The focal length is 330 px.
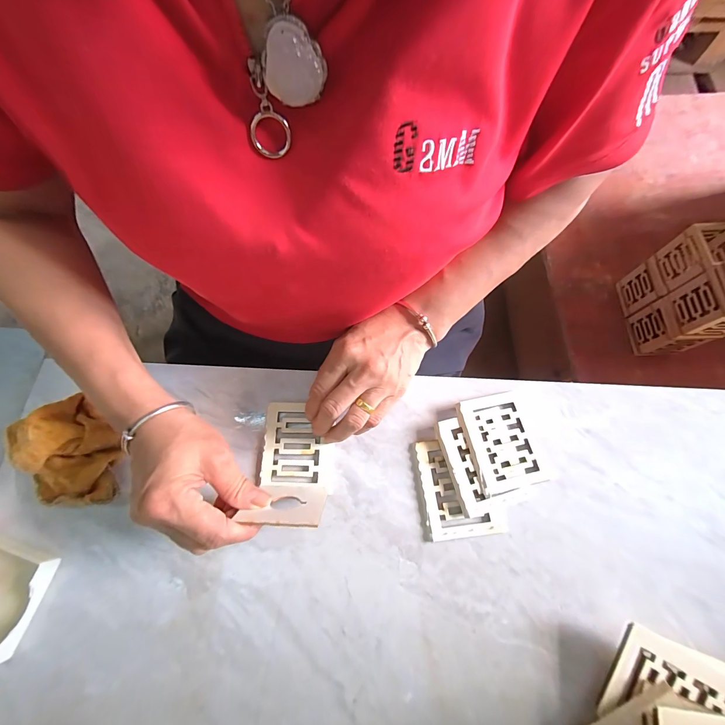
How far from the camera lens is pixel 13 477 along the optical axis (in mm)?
306

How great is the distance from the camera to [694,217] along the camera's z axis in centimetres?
63.6

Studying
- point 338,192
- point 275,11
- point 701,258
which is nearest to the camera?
point 275,11

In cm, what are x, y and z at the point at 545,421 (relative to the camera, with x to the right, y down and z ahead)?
(16.8, 5.4, 29.9)

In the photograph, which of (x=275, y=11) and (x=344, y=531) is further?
(x=344, y=531)

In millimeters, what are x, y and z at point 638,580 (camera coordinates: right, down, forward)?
(221, 174, 260)

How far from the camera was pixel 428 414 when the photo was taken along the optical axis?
309 millimetres

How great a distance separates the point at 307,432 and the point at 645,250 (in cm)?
71.6

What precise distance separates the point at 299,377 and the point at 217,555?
16.7 cm

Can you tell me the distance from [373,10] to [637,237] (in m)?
0.735

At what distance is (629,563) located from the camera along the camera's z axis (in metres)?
0.263

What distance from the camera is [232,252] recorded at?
198 millimetres

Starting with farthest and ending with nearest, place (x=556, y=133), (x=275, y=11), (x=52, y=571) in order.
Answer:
1. (x=52, y=571)
2. (x=556, y=133)
3. (x=275, y=11)

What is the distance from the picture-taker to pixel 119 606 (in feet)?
0.879

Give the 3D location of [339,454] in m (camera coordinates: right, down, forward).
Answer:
(-0.021, 0.084, 0.300)

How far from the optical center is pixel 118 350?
24.3cm

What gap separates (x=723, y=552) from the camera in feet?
0.853

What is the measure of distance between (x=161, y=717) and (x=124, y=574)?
0.344 feet

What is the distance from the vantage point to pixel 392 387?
0.880 feet

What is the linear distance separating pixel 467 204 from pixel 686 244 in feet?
1.574

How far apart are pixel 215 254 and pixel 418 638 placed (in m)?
0.314

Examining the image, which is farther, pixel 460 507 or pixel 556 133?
pixel 460 507

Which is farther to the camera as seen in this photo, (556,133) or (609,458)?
(609,458)
